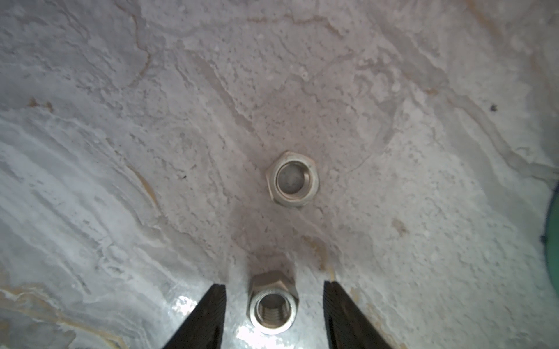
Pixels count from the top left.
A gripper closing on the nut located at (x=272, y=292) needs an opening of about twenty-four millimetres.
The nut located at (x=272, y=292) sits ninety-three millimetres from the camera.
